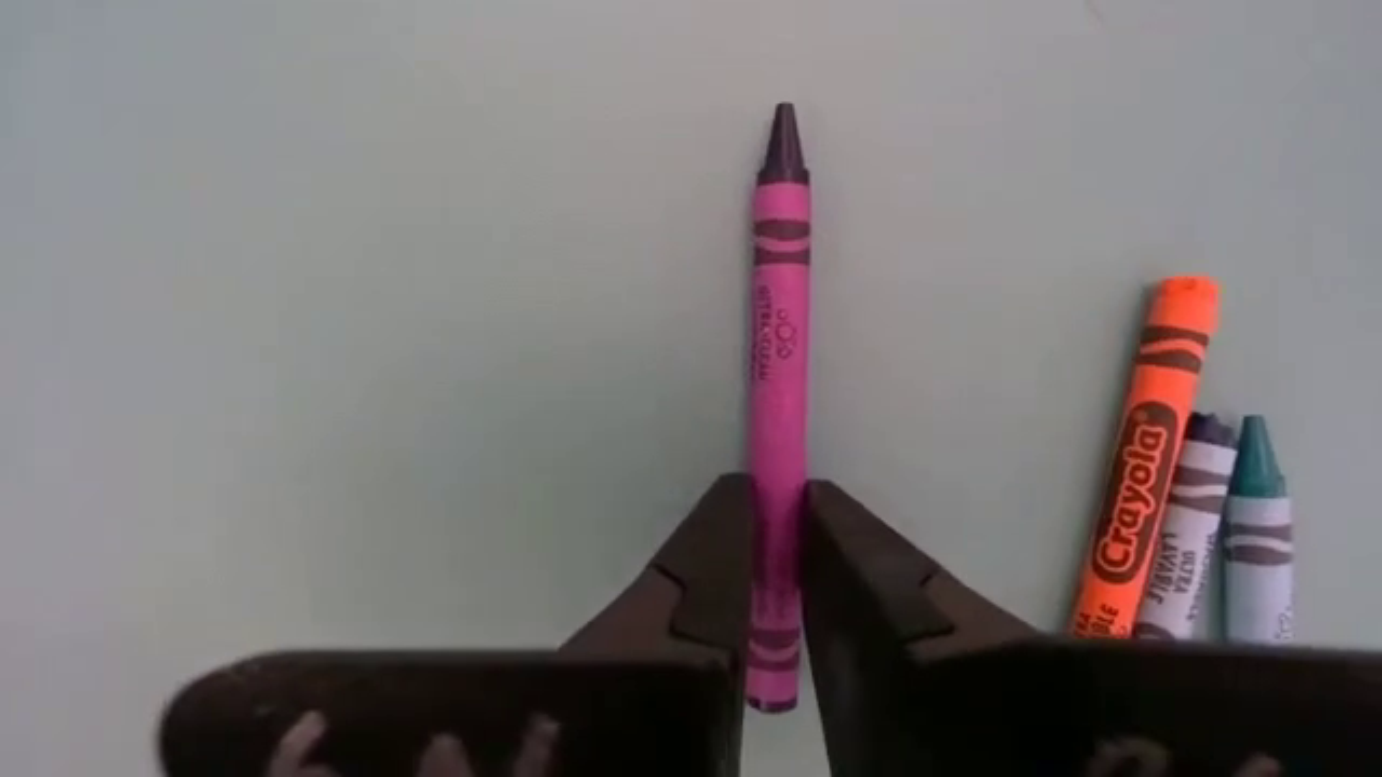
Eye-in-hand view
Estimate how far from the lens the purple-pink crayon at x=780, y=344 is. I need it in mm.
107
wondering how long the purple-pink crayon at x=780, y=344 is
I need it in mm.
94
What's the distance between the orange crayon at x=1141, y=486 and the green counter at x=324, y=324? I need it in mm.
133
